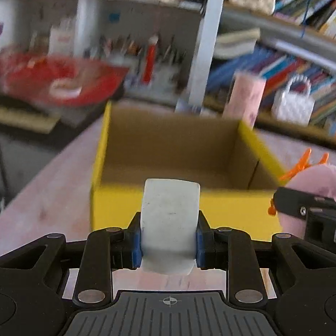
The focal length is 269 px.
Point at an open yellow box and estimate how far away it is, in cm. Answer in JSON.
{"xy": [134, 156], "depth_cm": 46.1}
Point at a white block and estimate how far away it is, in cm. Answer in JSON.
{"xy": [170, 221], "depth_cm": 11.1}
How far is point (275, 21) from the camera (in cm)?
63.8
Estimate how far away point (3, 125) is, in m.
0.534
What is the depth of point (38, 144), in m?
0.514
